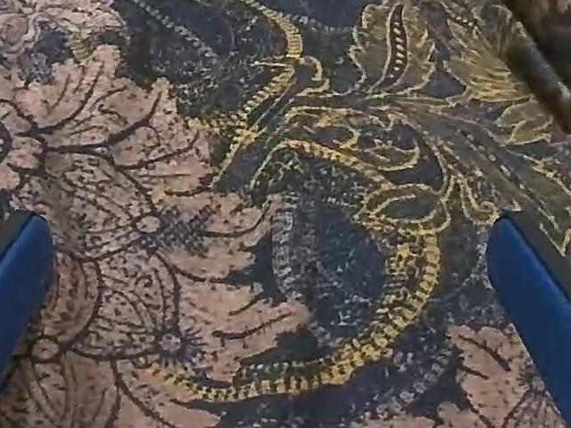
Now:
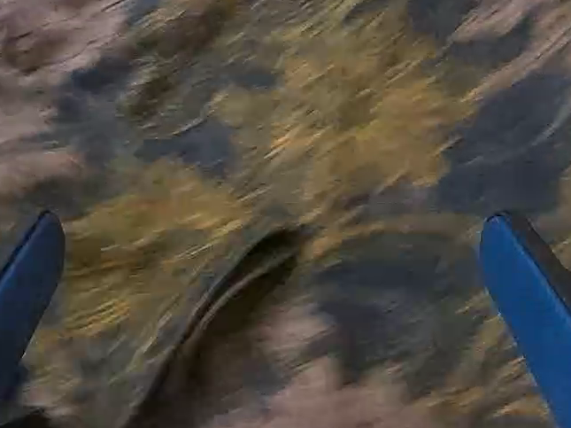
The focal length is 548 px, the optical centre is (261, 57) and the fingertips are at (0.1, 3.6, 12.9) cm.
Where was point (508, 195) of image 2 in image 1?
[312, 3]
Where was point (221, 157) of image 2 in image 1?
out of view
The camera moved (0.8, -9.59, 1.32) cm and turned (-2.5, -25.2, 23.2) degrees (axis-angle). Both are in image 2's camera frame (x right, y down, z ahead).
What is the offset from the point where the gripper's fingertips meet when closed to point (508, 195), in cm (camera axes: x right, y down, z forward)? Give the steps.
Same point in image 1: (312, 3)
Lens distortion: large, but it mostly cancels out here
Without the rotation = (312, 3) rotated by (2.5, 25.2, -23.2) degrees = (540, -102)
Disparity in y = -102 − 195 = -297 px
Pixels from centre = -102 − 57 = -159 px
Depth = (focal length × move down − pixels from centre × move ahead) ÷ disparity = (548 × (-9.59) − (-159) × 1.32) ÷ (-297) = (-5255.32 − (-209.88)) ÷ (-297) = -5045.44 ÷ (-297) = 17.0 cm
Right of the camera ≈ 8.5 cm
Down from the camera ≈ 4.7 cm
Offset = (right, down, depth) − fingertips = (8.5, 4.7, 17.0) − (0.1, 3.6, 12.9) = (8.4, 1.1, 4.1) cm
If I closed now, would that point be between the fingertips? no
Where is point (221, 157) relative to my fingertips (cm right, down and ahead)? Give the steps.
Same point in image 1: out of view, so can't triangulate
Depth ≈ 20.6 cm
Right of the camera = (x − centre x) × depth ÷ focal length = (221 − 261) × 20.6 ÷ 548 = -1.5 cm
Down from the camera = (y − centre y) × depth ÷ focal length = (157 − 57) × 20.6 ÷ 548 = 3.8 cm
Offset = (right, down, depth) − fingertips = (-1.5, 3.8, 20.6) − (0.1, 3.6, 12.9) = (-1.6, 0.2, 7.7) cm
If I closed now, would that point be between the fingertips? no
